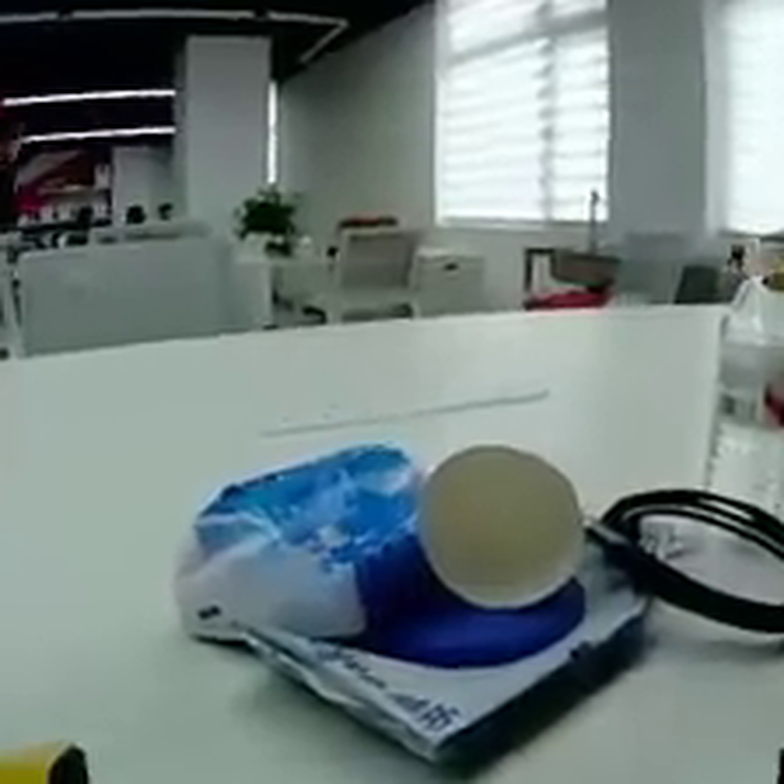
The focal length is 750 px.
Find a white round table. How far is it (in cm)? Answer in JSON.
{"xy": [47, 575], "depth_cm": 37.0}
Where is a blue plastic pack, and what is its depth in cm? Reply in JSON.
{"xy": [299, 537], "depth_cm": 29.7}
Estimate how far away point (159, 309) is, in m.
1.390
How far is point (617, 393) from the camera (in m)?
0.799
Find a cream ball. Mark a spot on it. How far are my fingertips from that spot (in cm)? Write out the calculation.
Where the fingertips would meet: at (437, 699), depth: about 12.4 cm
Cream ball: at (505, 526), depth: about 31.9 cm
Forward = object depth - fingertip depth = 31.9 - 12.4 = 19.5 cm
Right of the fingertips: about 2.6 cm
Down from the fingertips: about -0.1 cm
Distance = sqrt(forward^2 + right^2 + down^2) = sqrt(19.5^2 + 2.6^2 + (-0.1)^2) = 19.7 cm
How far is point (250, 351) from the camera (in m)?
1.040
